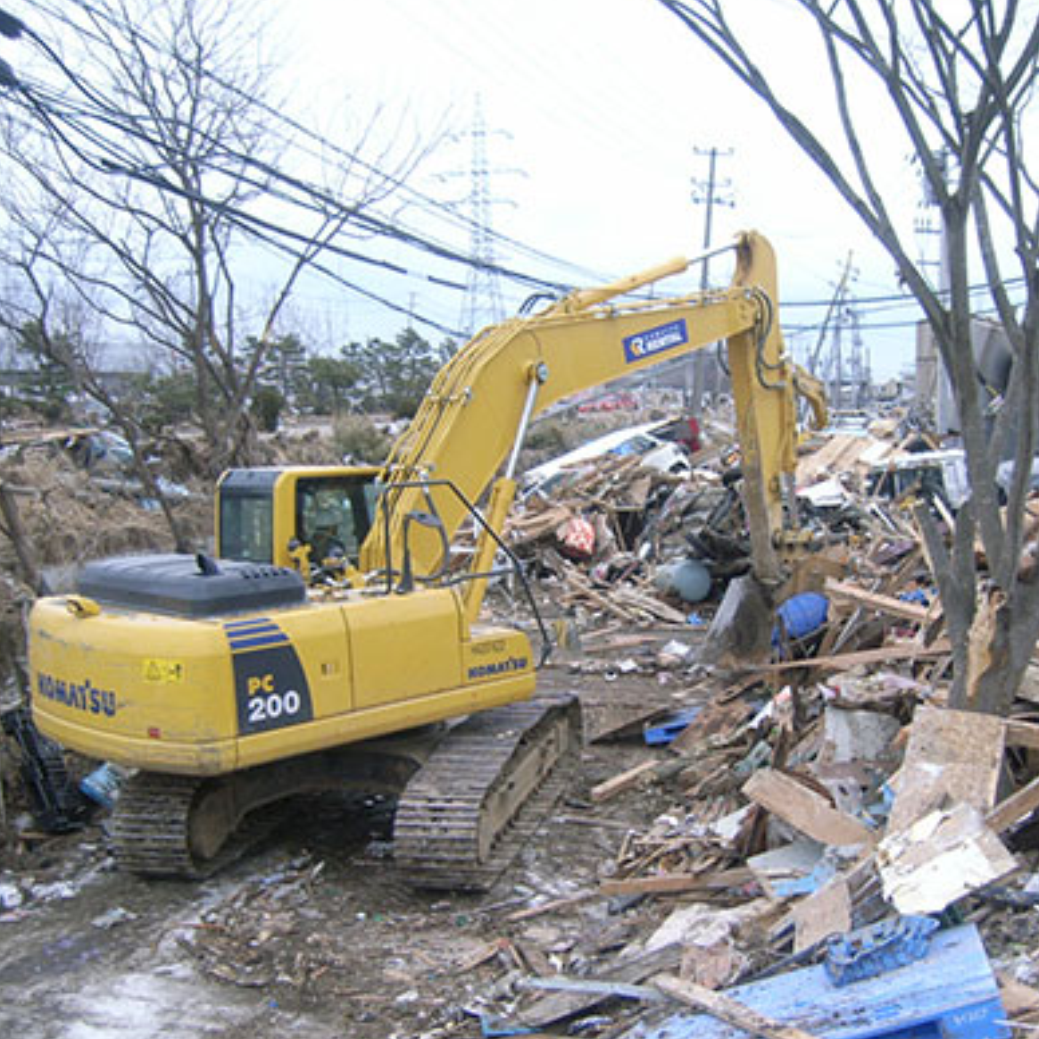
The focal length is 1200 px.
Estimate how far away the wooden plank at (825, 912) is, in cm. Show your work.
Endpoints: (847, 880), (792, 953)
True span ≈ 36.8 cm
Apparent span = √((847 − 792)² + (953 − 880)²) = 91 px
Distance = focal length × true span ÷ apparent span = 1200 × 36.8 ÷ 91 = 485.3 cm
